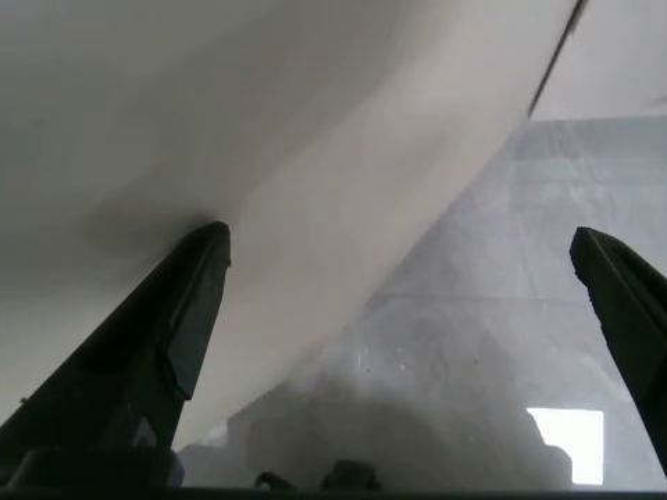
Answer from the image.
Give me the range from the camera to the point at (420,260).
67.9 centimetres

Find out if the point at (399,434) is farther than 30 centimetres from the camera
yes

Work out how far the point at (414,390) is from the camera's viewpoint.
67.2 centimetres

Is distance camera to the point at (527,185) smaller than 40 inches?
yes

